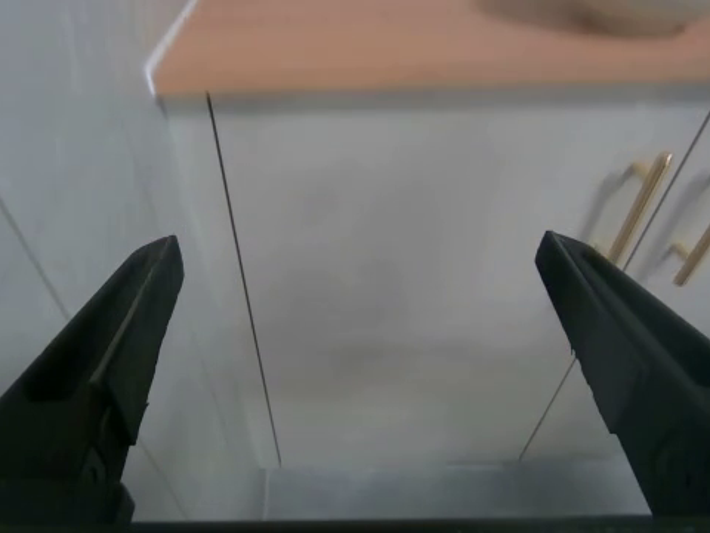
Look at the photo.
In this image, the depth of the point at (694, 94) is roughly 32.7 centimeters.
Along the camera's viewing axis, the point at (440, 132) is 33.1 centimeters out.
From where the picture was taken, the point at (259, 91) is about 30.5 centimeters away.
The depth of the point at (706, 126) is 34.3 centimeters.
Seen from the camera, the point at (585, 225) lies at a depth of 39.6 centimeters.
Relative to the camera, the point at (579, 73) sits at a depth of 30.2 centimeters.
